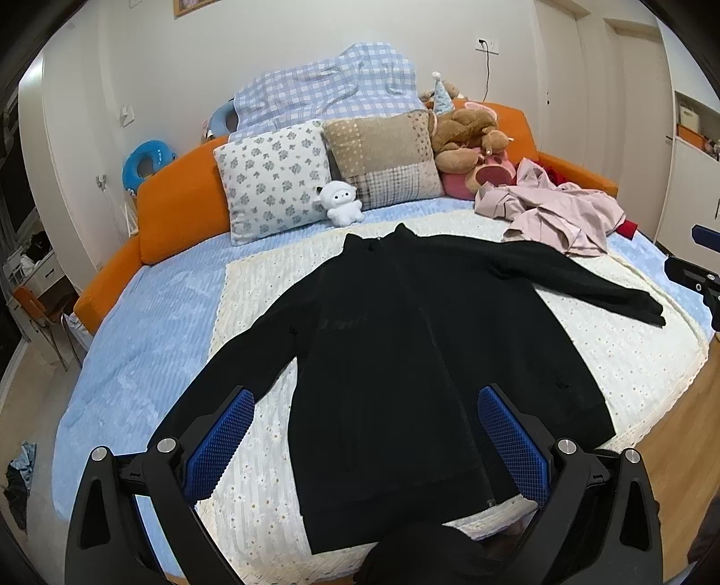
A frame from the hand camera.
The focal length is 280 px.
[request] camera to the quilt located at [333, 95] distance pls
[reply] Around 94.7 cm.
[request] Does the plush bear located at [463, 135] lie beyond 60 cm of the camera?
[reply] Yes.
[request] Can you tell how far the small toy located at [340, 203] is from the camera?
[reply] Estimated at 91.6 cm.
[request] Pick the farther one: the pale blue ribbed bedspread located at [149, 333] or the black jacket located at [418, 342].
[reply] Looks like the pale blue ribbed bedspread.
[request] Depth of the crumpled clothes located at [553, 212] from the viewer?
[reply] Close to 62.2 cm.
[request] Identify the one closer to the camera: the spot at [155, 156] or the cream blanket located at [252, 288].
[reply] It looks like the cream blanket located at [252, 288] is nearer.
